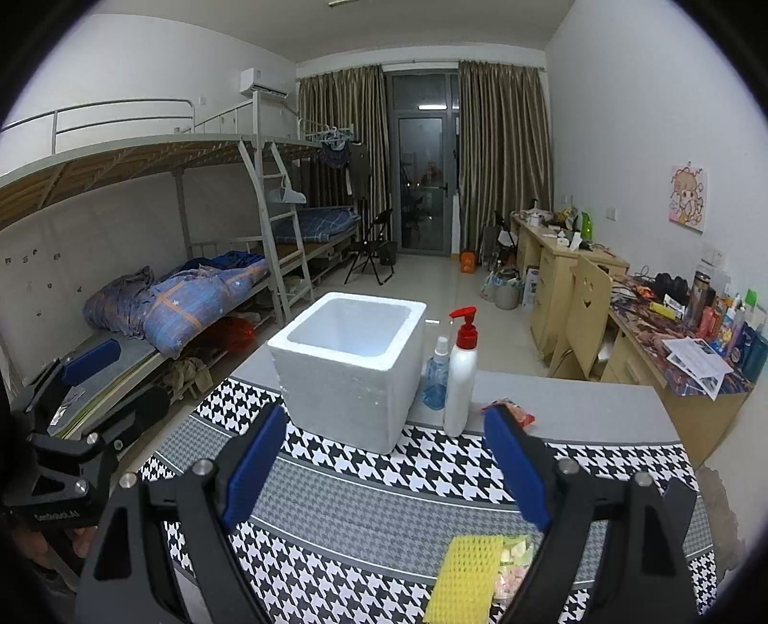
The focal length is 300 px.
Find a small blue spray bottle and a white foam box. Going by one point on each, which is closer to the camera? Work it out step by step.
Small blue spray bottle: at (436, 378), depth ≈ 45.4 cm
White foam box: at (350, 369), depth ≈ 32.9 cm
Compare the depths: 32.9 < 45.4
Closer: white foam box
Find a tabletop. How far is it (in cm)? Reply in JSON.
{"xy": [576, 408], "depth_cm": 43.7}
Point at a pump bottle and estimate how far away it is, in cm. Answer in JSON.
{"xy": [460, 378], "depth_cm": 36.7}
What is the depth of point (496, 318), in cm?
233.7
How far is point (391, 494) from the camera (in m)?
0.337
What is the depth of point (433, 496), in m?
0.331
